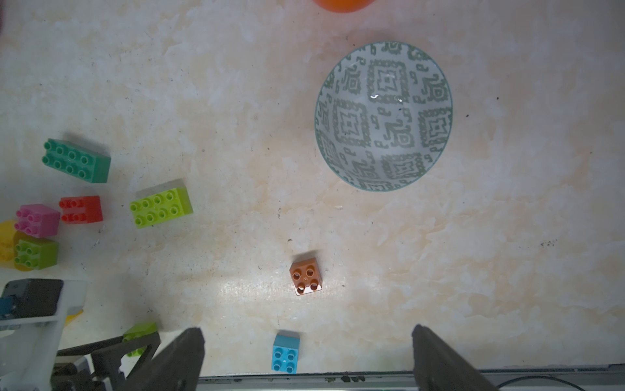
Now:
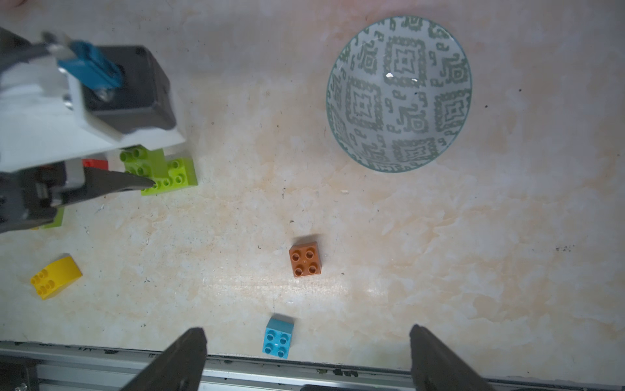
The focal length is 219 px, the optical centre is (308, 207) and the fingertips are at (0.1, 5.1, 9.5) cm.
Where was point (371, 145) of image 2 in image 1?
[361, 162]
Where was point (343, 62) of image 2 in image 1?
[328, 88]
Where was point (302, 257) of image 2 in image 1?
[302, 275]
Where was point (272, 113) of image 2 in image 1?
[262, 137]
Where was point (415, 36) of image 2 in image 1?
[396, 58]
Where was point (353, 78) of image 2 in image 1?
[338, 100]
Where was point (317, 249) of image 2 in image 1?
[317, 265]
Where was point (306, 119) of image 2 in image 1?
[295, 140]
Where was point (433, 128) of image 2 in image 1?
[418, 143]
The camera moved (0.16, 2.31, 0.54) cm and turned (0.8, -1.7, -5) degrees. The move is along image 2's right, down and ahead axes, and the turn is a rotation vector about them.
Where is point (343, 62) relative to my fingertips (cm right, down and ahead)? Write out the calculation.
In image 1: (328, 88)
Lens distortion: small
With the camera's turn undone = (328, 88) rotated by (-0.8, 1.7, 5) degrees = (345, 94)
Disparity in y = 94 - 62 = 32 px
Pixels from centre = 94 - 207 = -113 px
Depth = (focal length × move down - pixels from centre × move ahead) / disparity = (219 × 2.31 - (-113) × 0.54) / 32 = (505.89 - (-61.02)) / 32 = 566.91 / 32 = 17.7 cm
Right of the camera ≈ 2.8 cm
Down from the camera ≈ -10.9 cm
Offset = (right, down, depth) - fingertips = (2.8, -10.9, 17.7) - (0.1, 5.1, 9.5) = (2.7, -16.0, 8.2) cm
Between the fingers? no
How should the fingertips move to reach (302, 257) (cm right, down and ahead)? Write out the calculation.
In image 1: (302, 275)
Lens distortion: small, but non-square pixels can throw off triangulation
Estimated depth ≈ 24.5 cm
Right of the camera ≈ -0.7 cm
Down from the camera ≈ 5.2 cm
Offset = (right, down, depth) - fingertips = (-0.7, 5.2, 24.5) - (0.1, 5.1, 9.5) = (-0.8, 0.1, 15.0) cm
Between the fingers? no
